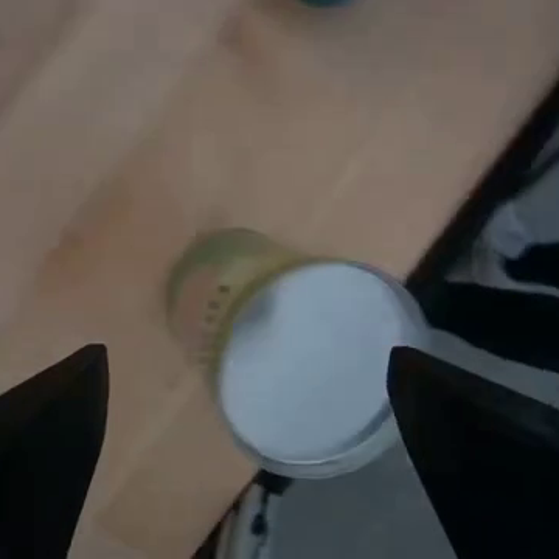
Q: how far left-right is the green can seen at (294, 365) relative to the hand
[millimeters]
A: Right by 15mm
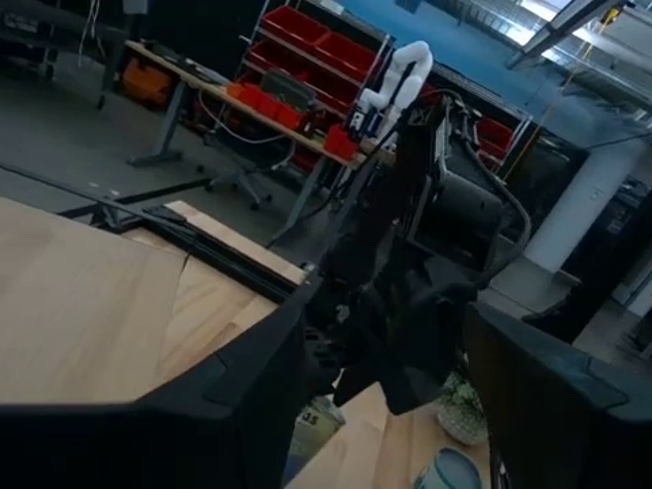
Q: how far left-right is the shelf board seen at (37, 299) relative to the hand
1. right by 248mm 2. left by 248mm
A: 2
